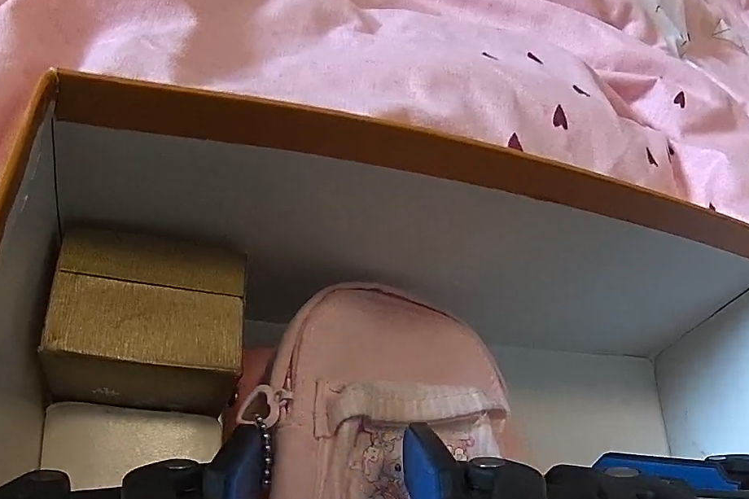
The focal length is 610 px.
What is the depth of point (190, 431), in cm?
18.4
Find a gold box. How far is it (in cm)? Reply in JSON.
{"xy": [143, 317], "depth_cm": 16.9}
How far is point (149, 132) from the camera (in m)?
0.153
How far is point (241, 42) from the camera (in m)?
0.294
